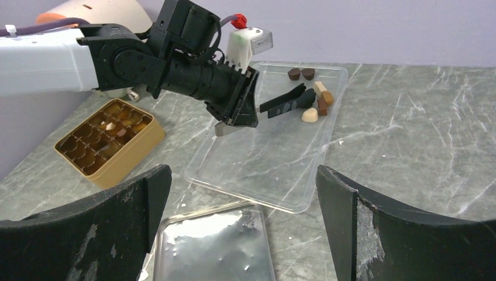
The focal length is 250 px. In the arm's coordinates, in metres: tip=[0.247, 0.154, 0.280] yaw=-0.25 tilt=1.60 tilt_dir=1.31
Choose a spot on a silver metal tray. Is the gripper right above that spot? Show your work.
Silver metal tray: pixel (212, 243)
Going straight down, the gripper lands: below the picture
Gap right in the picture ≈ -0.123 m
Gap up in the picture ≈ 0.061 m
Picture right, in the arm's axes = (cos(yaw), sin(yaw)) = (cos(-0.25), sin(-0.25)) = (0.969, -0.247)
Picture up, in the arm's axes = (-sin(yaw), cos(yaw)) = (0.247, 0.969)
Move = gap right × picture right + gap up × picture up = -0.123 × (0.969, -0.247) + 0.061 × (0.247, 0.969) = (-0.104, 0.089) m
Goal = tip + move = (0.247, 0.154) + (-0.104, 0.089) = (0.143, 0.243) m
Length of the move = √((-0.104)² + 0.089²) = 0.137 m
Lined up (within 0.02 m)? 0.137 ≥ 0.02, so no
